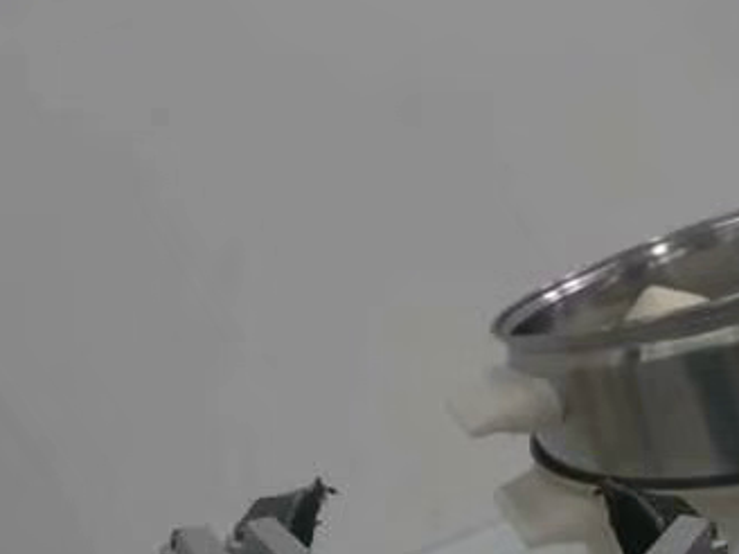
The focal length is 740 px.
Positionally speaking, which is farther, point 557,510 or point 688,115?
point 688,115

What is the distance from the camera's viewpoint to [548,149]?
653 millimetres

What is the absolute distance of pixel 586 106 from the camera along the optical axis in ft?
2.148

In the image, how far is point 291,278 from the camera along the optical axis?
2.091 feet

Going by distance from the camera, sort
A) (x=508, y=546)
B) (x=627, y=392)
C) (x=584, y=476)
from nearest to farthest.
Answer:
(x=627, y=392) < (x=584, y=476) < (x=508, y=546)

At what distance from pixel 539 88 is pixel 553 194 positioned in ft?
0.303

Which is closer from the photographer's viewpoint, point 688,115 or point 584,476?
point 584,476

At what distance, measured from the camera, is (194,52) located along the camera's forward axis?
625 mm

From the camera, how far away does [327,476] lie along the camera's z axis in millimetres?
647

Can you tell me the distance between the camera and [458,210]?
64.7 cm

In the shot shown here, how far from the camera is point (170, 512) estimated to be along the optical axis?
637 millimetres

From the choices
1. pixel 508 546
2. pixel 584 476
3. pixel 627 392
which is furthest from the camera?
pixel 508 546

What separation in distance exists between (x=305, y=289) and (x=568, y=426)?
352 mm

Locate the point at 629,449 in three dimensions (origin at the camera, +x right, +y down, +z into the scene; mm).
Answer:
(108, 71, 296)

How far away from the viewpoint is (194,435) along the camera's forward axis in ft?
2.088

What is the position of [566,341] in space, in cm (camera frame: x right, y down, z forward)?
(8.4, 2.7, 31.0)

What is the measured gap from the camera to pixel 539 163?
652 mm

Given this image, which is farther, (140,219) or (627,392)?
(140,219)

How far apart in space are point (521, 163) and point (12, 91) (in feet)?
1.373

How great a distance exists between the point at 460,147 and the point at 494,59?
0.081 metres

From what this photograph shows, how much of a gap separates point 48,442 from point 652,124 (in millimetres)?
591

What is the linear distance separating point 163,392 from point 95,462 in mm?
82

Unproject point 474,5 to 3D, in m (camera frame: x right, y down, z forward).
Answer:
(0.091, -0.230, 0.642)
